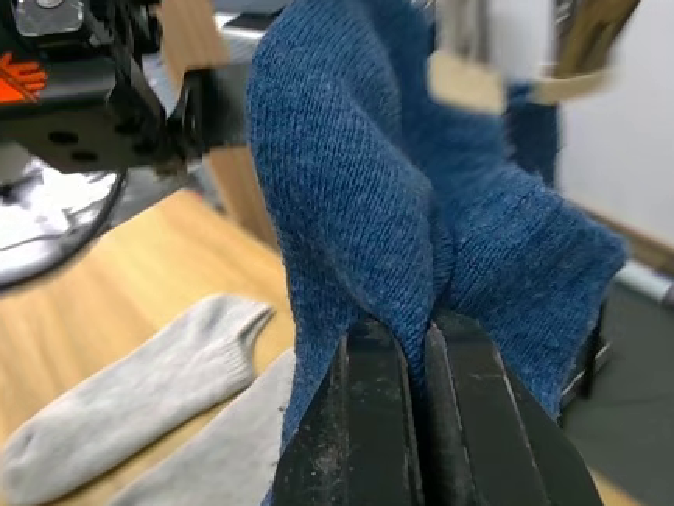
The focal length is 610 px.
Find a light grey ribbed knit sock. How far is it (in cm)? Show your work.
Pixel: (193, 365)
Edge pixels: (0, 492), (270, 312)
Size in pixels = √((270 - 0)² + (492 - 312)²) = 324 px
Real size ≈ 19.7 cm
Distance = focal length × real size / size in pixels = 610 × 19.7 / 324 = 37.1 cm
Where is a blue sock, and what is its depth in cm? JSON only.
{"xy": [405, 214], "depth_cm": 10.2}
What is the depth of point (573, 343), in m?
0.12
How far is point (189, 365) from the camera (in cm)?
40.2
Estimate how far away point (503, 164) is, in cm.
12.6
